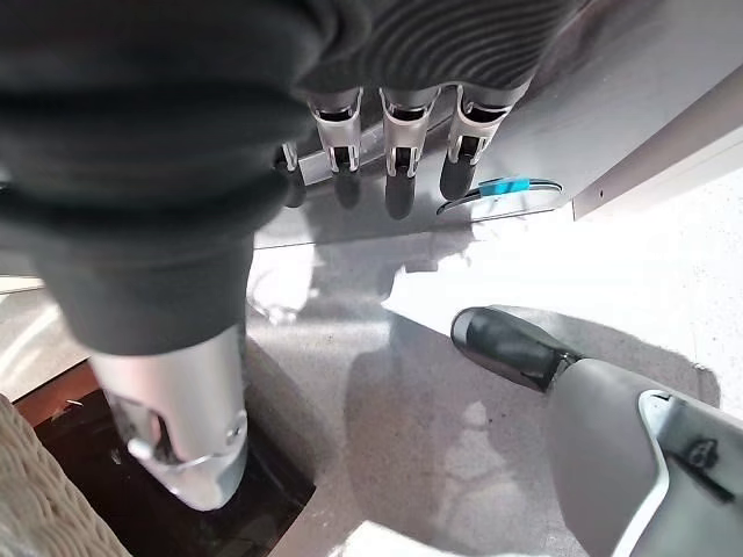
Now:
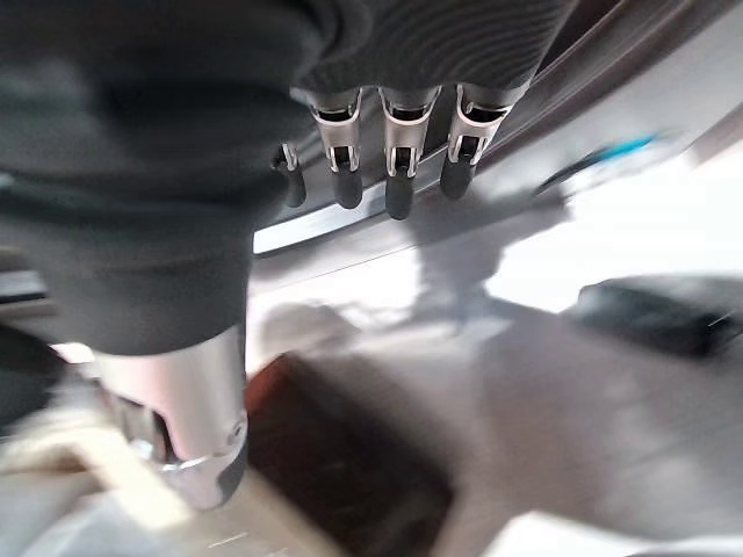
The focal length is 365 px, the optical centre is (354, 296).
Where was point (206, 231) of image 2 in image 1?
on the gripper
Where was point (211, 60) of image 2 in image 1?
on the gripper
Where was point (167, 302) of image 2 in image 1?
on the gripper
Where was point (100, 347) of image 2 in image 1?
on the gripper
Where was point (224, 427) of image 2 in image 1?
on the gripper
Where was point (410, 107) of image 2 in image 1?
on the gripper
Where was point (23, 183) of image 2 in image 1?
on the gripper
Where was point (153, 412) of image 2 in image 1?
on the gripper
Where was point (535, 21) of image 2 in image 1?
on the gripper
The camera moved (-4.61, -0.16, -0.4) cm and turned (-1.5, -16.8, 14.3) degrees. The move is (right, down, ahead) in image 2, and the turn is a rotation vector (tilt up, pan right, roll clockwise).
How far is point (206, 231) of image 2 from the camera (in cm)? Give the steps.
Match in image 1: it moves with the camera, so can't triangulate
Depth by eye: about 5.8 cm
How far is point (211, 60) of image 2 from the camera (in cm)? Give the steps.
Match in image 1: it moves with the camera, so can't triangulate
Depth by eye: about 4.5 cm
